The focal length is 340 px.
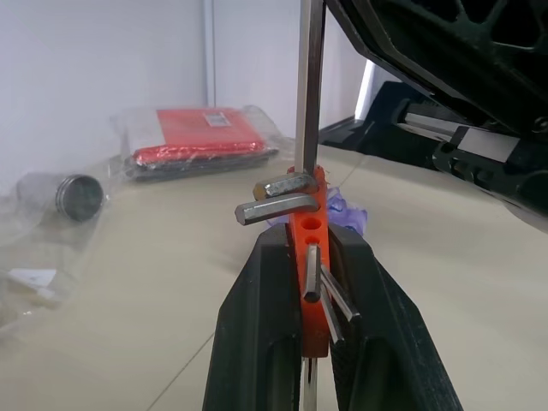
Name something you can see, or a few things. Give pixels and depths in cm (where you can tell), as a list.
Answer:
- loose hex key (312, 86)
- metal can (74, 197): 38.7 cm
- red-orange hex key holder (309, 231): 7.9 cm

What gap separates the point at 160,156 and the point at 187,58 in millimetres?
507

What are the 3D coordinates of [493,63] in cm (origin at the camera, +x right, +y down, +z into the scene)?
(4.3, -2.9, 6.6)

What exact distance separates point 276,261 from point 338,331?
2.0 centimetres

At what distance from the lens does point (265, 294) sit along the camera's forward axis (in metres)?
0.065

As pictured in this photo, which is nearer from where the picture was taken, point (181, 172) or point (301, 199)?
point (301, 199)

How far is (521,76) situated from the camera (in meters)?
0.067

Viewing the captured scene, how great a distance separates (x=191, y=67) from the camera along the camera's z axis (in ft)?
2.952

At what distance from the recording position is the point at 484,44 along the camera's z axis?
6.4 cm

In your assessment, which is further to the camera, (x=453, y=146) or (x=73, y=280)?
(x=73, y=280)

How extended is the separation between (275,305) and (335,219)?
12.48 inches

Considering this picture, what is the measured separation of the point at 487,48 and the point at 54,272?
0.367m

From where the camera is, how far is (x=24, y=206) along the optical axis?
0.390 metres

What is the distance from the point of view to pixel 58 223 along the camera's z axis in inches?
14.82

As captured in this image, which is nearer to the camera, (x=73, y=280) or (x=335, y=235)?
(x=335, y=235)

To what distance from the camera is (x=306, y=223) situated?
0.271 feet

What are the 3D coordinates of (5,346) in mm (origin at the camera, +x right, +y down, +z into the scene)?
(-205, 106, 253)

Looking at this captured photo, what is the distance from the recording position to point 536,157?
0.263 ft
